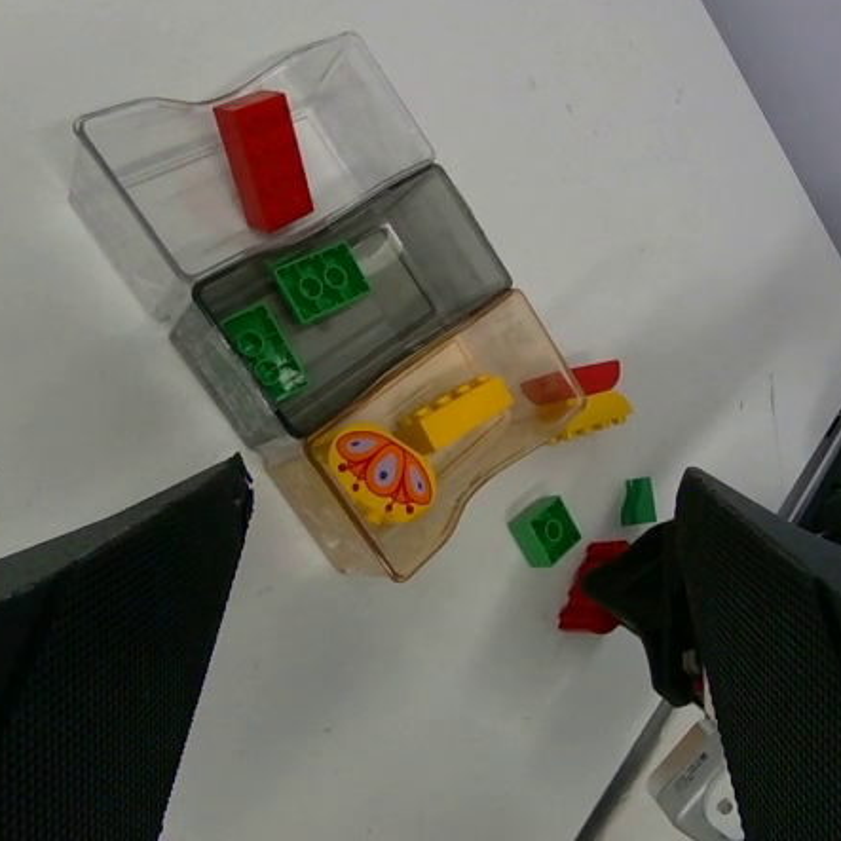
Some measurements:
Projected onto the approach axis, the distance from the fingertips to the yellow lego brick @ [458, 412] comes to 17.3cm.
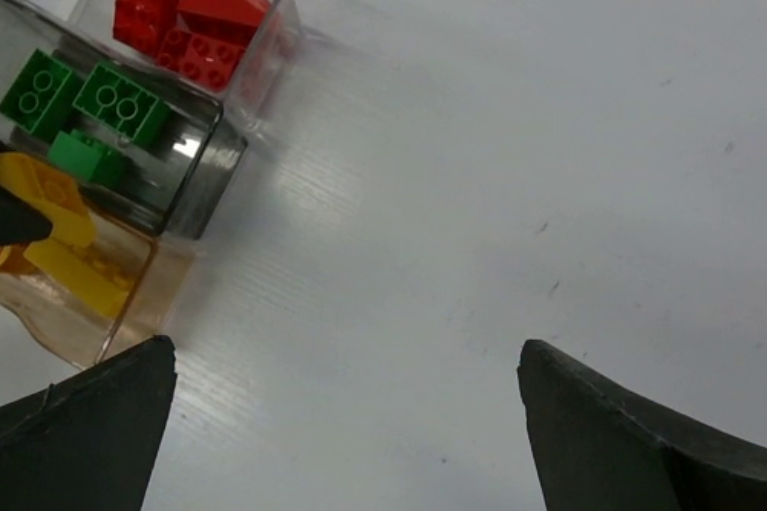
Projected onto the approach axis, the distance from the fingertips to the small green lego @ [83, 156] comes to 20.2cm.
